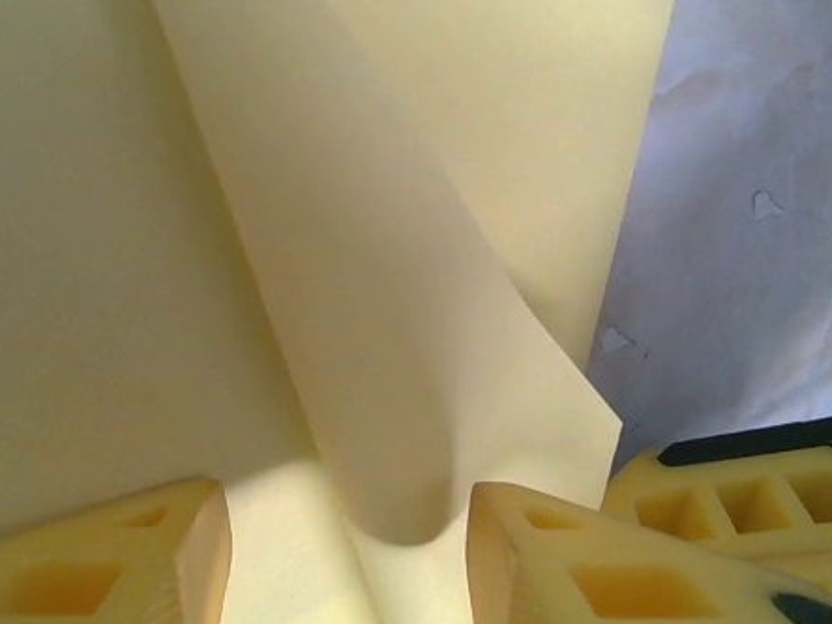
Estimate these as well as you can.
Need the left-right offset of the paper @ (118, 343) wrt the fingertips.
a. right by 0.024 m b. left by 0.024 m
b.
